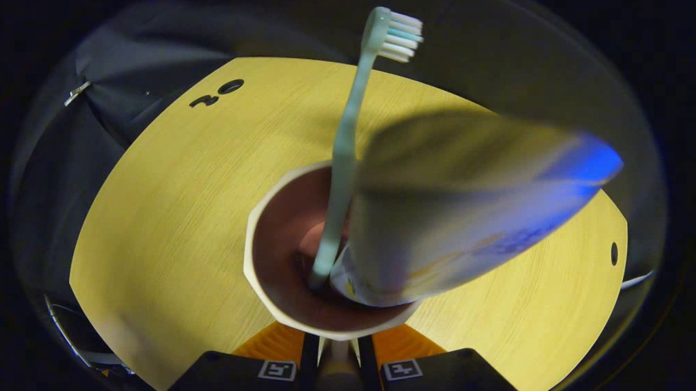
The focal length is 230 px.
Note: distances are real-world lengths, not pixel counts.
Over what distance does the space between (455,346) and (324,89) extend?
41.5 cm

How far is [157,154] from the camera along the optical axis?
26.9 centimetres

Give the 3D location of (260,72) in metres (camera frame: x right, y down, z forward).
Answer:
(-0.172, -0.287, 0.359)

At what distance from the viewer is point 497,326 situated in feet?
0.497

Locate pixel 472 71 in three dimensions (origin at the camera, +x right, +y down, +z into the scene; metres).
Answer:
(0.183, -0.206, 0.237)

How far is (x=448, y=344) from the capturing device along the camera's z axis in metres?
0.149

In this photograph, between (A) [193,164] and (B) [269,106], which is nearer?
(A) [193,164]

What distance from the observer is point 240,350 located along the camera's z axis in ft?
0.216

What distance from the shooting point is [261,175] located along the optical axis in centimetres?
23.9

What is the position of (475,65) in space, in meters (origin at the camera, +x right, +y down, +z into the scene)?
(0.182, -0.209, 0.222)

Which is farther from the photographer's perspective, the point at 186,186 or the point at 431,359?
the point at 186,186

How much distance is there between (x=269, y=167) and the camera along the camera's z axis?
0.799ft

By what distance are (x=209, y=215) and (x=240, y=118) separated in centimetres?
17.8

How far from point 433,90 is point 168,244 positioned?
0.463 meters

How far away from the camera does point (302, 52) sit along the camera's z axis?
349 mm

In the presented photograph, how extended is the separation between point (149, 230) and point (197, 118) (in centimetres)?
23.0

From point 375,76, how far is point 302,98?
0.136m

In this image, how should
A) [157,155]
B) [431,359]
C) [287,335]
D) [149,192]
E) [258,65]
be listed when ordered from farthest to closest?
1. [258,65]
2. [157,155]
3. [149,192]
4. [287,335]
5. [431,359]

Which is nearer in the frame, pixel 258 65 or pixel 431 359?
pixel 431 359

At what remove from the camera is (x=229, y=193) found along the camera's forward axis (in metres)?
0.229

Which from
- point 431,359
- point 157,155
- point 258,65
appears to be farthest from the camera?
point 258,65

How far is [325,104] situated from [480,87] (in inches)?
9.55

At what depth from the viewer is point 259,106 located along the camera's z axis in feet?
0.989
